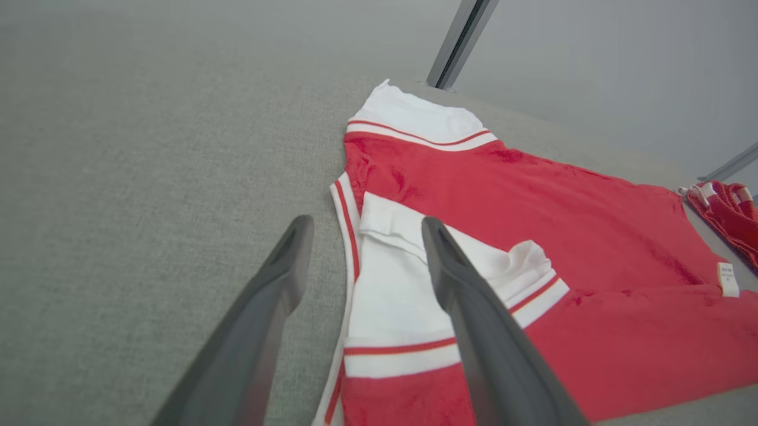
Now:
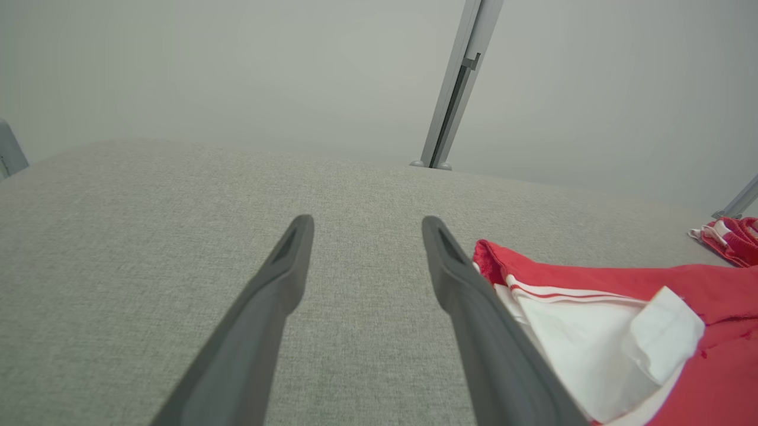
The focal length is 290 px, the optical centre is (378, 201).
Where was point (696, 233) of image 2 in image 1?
[683, 191]
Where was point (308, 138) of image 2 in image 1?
[306, 36]
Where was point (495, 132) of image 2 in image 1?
[510, 60]
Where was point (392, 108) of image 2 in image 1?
[405, 14]
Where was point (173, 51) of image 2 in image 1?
out of view
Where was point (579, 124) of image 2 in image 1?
[598, 65]
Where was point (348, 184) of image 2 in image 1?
[352, 91]
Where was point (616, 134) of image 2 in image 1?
[631, 83]
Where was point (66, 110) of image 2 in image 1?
out of view
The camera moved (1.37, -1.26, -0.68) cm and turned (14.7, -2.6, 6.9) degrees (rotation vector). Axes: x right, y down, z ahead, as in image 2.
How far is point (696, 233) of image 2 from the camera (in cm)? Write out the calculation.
Match in image 1: (683, 191)
Lens distortion: too large to triangulate
Depth ≈ 38.1 cm
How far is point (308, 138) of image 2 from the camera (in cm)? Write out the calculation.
Match in image 1: (306, 36)
Lens distortion: small
Corrected for the turn = (306, 36) rotated by (-14.7, 2.6, -6.9) degrees = (313, 132)
Shift in y = 132 − 138 = -6 px, too small to triangulate
Depth ≈ 68.6 cm
